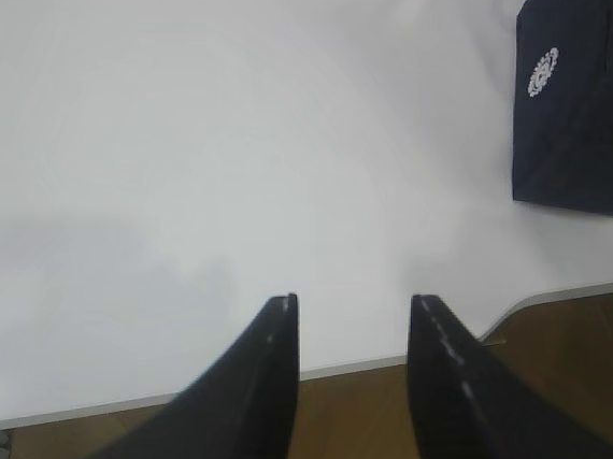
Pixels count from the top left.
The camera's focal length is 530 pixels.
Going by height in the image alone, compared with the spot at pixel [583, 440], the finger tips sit higher.
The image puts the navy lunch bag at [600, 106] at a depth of 29.7 cm.
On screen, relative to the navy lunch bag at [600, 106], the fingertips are lower.
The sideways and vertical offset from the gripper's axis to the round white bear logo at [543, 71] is 13.1 cm to the right and 2.4 cm up.
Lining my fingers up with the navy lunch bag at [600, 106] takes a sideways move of 13.9 cm to the right.
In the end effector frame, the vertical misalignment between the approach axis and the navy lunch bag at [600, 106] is 1.5 cm up.
